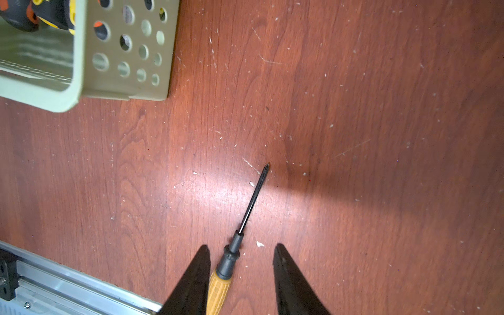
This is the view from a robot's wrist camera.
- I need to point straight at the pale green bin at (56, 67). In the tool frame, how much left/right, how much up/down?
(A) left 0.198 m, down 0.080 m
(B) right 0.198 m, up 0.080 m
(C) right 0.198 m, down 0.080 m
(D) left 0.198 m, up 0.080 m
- D
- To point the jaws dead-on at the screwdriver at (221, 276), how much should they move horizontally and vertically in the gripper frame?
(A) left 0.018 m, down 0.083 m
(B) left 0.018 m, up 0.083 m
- A
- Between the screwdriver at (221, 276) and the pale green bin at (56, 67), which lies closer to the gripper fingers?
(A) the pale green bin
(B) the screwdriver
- B
